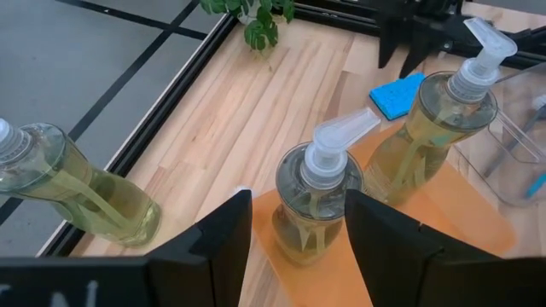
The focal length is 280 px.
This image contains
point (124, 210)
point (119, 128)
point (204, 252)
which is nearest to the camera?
point (204, 252)

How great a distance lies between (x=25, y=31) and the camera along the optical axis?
1.91m

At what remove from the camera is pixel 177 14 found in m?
1.97

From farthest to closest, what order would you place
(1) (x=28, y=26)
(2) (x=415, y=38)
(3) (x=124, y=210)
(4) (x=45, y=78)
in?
1. (1) (x=28, y=26)
2. (4) (x=45, y=78)
3. (2) (x=415, y=38)
4. (3) (x=124, y=210)

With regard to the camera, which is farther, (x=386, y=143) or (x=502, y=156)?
(x=502, y=156)

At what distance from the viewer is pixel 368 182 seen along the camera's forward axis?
369 mm

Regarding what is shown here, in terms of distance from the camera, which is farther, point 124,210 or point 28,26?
point 28,26

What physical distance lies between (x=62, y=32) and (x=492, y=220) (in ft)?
8.26

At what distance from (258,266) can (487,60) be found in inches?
12.31

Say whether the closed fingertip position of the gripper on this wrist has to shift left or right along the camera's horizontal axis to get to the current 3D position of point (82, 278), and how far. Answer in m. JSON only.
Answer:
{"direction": "left", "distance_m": 0.034}

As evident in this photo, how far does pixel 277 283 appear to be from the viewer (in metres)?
0.34

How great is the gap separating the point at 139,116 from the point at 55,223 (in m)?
0.65

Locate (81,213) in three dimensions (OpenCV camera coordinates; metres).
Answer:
(-0.190, 0.057, 0.269)

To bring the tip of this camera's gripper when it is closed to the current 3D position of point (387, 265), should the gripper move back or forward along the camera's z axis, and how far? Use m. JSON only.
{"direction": "back", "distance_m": 0.035}

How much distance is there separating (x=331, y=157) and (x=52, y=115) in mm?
1907

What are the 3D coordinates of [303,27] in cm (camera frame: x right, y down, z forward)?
(5.9, -26.9, 57.7)

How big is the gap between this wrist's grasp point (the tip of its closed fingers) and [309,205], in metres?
0.07

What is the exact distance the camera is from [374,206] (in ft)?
0.29

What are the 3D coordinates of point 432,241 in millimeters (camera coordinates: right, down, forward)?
(38, 20, 65)

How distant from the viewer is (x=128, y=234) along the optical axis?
32.7cm

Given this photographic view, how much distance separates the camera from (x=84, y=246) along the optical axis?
0.37 metres

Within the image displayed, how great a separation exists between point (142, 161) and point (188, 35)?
1.70 metres

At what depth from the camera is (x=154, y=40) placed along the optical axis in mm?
1841

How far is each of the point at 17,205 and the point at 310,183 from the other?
1660 mm

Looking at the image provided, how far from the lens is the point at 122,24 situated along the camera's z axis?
1.93m

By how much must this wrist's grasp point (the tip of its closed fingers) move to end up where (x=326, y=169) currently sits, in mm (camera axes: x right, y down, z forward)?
(21, -11, 57)
